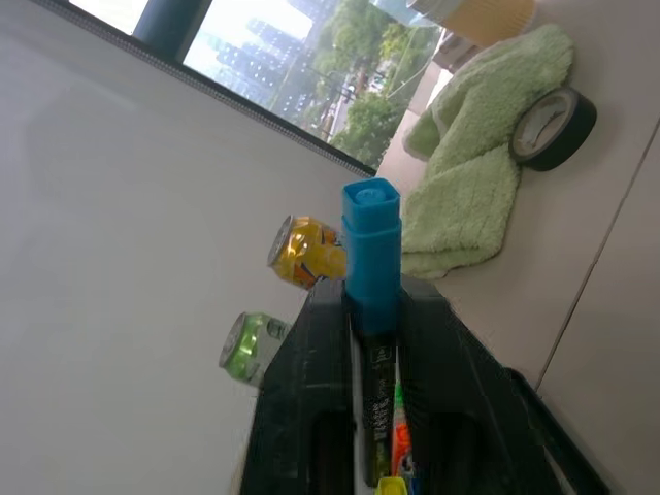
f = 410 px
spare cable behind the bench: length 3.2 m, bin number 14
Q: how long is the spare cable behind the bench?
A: The spare cable is 3.2 m long.
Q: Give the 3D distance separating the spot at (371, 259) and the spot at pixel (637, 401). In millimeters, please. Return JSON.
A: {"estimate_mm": 136}
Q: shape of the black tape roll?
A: a round ring
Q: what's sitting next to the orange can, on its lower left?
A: a green and silver can
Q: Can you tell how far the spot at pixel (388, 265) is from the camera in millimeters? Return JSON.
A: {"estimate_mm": 82}
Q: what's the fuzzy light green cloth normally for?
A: It's normally used for wiping or drying things.
